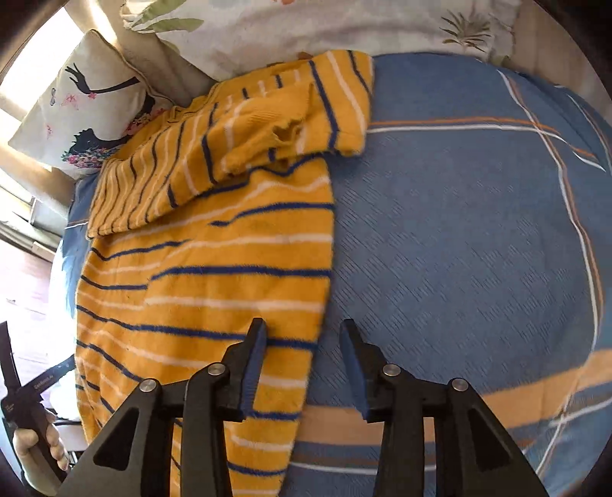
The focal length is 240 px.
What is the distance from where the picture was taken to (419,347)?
3.95 inches

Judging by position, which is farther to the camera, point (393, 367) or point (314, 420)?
point (314, 420)

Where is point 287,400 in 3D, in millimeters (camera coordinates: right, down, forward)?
(-8, 68, 101)

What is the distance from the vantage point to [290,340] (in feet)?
0.356

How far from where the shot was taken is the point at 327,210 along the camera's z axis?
0.419ft

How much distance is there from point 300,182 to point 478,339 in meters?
0.131

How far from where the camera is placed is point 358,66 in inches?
6.28

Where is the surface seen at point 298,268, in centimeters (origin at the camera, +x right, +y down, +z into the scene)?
(-0.3, 0.3, 11.7)

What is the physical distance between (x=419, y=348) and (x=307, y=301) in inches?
2.41

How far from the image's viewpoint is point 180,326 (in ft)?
0.372

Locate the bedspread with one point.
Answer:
(459, 237)

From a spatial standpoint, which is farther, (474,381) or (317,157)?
(317,157)

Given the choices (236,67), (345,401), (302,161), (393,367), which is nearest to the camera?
(393,367)

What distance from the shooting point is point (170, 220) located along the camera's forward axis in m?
0.165

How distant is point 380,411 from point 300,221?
9.7 centimetres

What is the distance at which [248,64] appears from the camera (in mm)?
231

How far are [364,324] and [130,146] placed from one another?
16.16 inches

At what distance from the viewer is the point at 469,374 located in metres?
0.086
